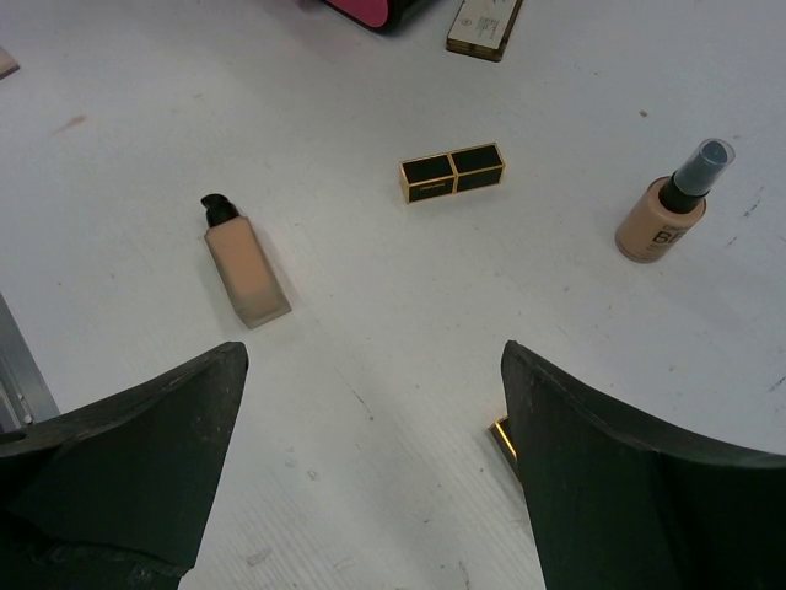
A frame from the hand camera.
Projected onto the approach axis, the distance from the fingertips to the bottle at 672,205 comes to 14.8 centimetres.
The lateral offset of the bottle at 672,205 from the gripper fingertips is 17.5 centimetres to the right.
